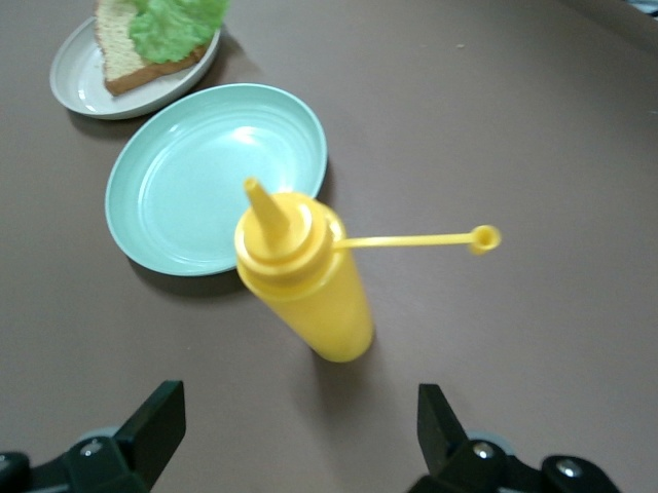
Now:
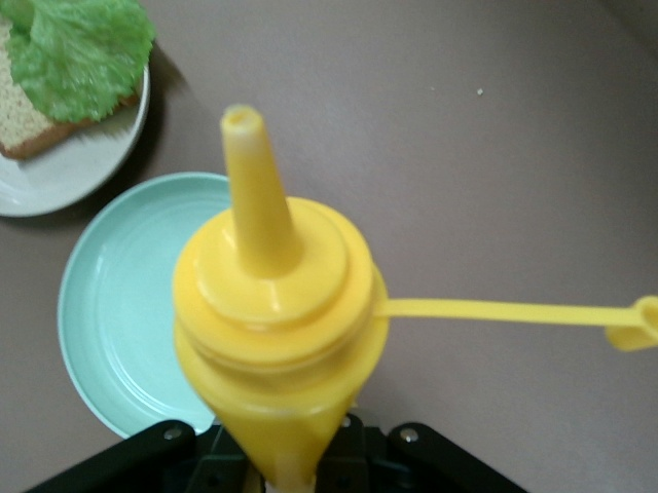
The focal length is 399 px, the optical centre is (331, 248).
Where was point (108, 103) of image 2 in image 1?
[186, 48]
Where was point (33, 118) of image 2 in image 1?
[133, 63]
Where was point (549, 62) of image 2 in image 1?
[513, 28]
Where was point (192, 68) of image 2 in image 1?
[249, 43]
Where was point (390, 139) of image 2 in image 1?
[389, 75]
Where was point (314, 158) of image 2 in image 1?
[329, 88]
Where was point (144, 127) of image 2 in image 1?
[207, 76]
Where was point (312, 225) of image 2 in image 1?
moved
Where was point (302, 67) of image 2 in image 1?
[328, 39]
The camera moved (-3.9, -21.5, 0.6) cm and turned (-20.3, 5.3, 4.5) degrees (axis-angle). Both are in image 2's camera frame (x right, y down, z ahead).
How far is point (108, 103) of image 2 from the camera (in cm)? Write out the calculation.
Same point in image 1: (186, 48)
Lens distortion: small
Corrected for the turn = (186, 48) rotated by (20.3, -5.3, -4.5) degrees = (61, -177)
Disparity in y = -177 - 103 = -280 px
Pixels from centre = -177 - 248 = -425 px
Depth = (focal length * move down - pixels from centre * move ahead) / disparity = (399 * (-21.5) - (-425) * 0.6) / (-280) = (-8578.5 - (-255)) / (-280) = -8323.5 / (-280) = 29.7 cm
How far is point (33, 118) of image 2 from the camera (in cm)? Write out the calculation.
Same point in image 1: (133, 63)
Lens distortion: small
Corrected for the turn = (133, 63) rotated by (20.3, -5.3, -4.5) degrees = (-9, -149)
Disparity in y = -149 - 118 = -267 px
Pixels from centre = -149 - 248 = -397 px
Depth = (focal length * move down - pixels from centre * move ahead) / disparity = (399 * (-21.5) - (-397) * 0.6) / (-267) = (-8578.5 - (-238.2)) / (-267) = -8340.3 / (-267) = 31.2 cm
